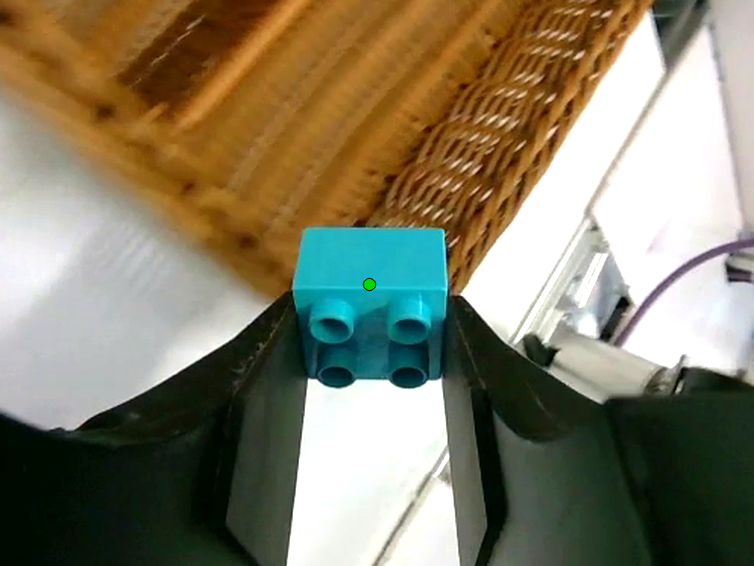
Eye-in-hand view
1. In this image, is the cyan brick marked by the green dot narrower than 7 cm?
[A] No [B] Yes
[B]
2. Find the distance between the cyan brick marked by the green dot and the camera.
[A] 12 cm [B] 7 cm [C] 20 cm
[A]
